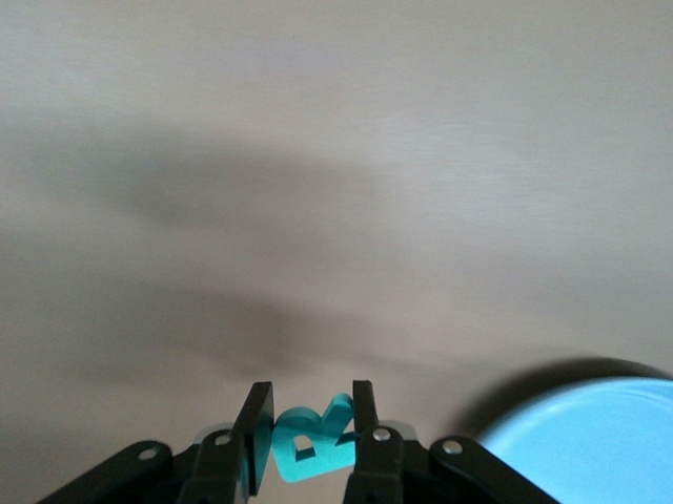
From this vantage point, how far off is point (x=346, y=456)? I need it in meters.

About 0.149 meters from the camera.

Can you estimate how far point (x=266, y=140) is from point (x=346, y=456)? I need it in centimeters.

Straight line: 14.8 centimeters.

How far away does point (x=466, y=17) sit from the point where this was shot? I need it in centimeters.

19.4 centimeters from the camera.

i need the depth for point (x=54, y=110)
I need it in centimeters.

Point (x=54, y=110) sits about 19.9 centimeters away.

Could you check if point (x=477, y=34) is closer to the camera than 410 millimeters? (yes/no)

yes

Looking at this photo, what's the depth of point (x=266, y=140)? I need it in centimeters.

Its depth is about 20.4 centimeters.

